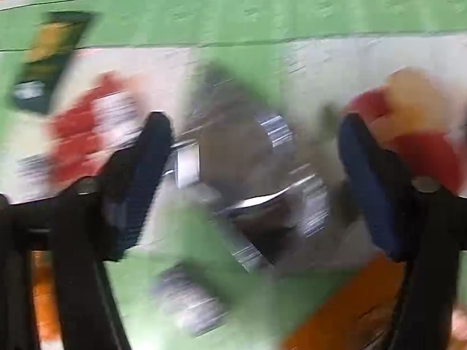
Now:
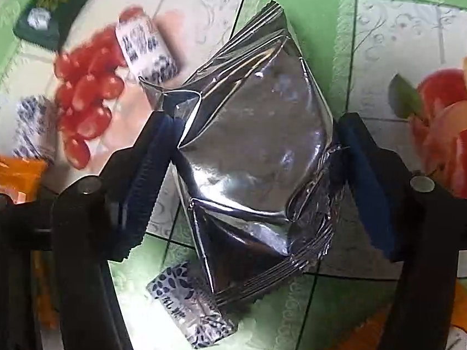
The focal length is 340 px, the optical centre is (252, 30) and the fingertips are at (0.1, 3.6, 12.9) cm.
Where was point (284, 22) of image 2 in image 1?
[225, 74]
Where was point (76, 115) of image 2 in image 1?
[70, 167]
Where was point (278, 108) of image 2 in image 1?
[230, 138]
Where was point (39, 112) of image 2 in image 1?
[38, 168]
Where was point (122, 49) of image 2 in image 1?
[102, 110]
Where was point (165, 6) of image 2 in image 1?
[134, 70]
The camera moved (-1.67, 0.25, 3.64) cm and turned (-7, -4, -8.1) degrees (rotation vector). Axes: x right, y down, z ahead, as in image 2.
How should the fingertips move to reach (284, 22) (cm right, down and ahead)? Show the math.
Same point in image 1: (225, 74)
Lens distortion: small
Corrected for the turn = (225, 74) rotated by (7, 4, 8.1) degrees = (246, 30)
Disparity in x = 246 - 284 = -38 px
Pixels from centre = 246 - 252 = -6 px
Depth = (focal length × move right - pixels from centre × move ahead) / disparity = (340 × (-1.67) - (-6) × 3.64) / (-38) = (-567.8 - (-21.84)) / (-38) = -545.96 / (-38) = 14.4 cm
Right of the camera = (x - centre x) × depth / focal length = (284 - 252) × 14.4 / 340 = 1.4 cm
Down from the camera = (y - centre y) × depth / focal length = (22 - 30) × 14.4 / 340 = -0.3 cm
Offset = (right, down, depth) - fingertips = (1.4, -0.3, 14.4) - (0.1, 3.6, 12.9) = (1.3, -3.9, 1.5) cm
Between the fingers? no
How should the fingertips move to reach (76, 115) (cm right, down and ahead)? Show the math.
Same point in image 1: (70, 167)
Lens distortion: too large to triangulate
Depth by eye ≈ 15.4 cm
Right of the camera ≈ -9.0 cm
Down from the camera ≈ 4.3 cm
Offset = (right, down, depth) - fingertips = (-9.0, 4.3, 15.4) - (0.1, 3.6, 12.9) = (-9.1, 0.7, 2.5) cm
Between the fingers? no
